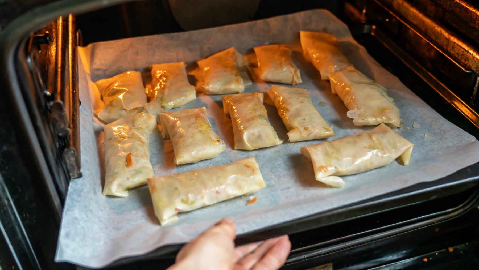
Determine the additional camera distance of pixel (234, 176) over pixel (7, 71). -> 127 mm.
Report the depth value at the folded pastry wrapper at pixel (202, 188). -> 538 mm.
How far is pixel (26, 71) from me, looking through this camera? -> 441 mm.
